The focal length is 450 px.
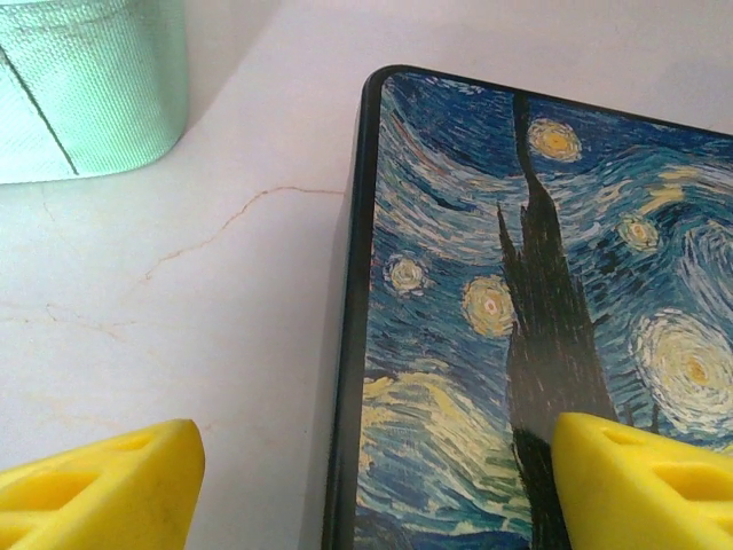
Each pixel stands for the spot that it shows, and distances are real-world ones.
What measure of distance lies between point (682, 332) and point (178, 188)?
0.19m

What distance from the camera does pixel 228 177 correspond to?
0.679 ft

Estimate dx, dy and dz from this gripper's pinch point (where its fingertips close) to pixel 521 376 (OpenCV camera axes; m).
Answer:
(0.032, -0.012, 0.005)

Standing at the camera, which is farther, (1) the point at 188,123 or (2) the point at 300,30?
(2) the point at 300,30

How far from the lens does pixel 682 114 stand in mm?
298

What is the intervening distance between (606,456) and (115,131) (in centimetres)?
19.4

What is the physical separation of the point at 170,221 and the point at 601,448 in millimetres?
177

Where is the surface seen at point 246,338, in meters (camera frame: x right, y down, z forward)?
(-0.047, 0.025, 0.176)

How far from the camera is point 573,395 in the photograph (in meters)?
0.10

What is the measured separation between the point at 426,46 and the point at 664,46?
19.5cm

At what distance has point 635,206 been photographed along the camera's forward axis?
0.13 metres

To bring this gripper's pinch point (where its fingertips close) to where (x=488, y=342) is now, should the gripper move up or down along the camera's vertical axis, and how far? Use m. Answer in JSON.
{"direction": "up", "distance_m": 0.020}

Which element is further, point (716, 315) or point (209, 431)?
point (209, 431)

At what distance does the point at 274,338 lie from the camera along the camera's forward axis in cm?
17.8

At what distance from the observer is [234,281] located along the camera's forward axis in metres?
0.18

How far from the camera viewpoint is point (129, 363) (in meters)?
0.16

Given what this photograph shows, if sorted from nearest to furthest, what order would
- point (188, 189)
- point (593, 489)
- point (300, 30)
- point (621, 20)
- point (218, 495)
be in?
point (593, 489), point (218, 495), point (188, 189), point (300, 30), point (621, 20)

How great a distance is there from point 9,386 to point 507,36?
0.33 metres

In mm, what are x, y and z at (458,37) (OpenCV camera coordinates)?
(59, -153, 288)

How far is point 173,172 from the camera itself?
0.20 m

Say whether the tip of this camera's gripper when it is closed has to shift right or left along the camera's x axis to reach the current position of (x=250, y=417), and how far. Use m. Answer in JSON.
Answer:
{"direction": "left", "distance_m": 0.044}

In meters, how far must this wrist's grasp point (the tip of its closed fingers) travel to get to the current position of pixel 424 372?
0.02

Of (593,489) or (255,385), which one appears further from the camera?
(255,385)

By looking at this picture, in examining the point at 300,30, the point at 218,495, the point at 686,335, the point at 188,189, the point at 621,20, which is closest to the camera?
the point at 686,335

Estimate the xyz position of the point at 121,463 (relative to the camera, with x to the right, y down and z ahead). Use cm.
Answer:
(-4.0, 3.1, 7.2)

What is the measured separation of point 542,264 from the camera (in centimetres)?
11.3
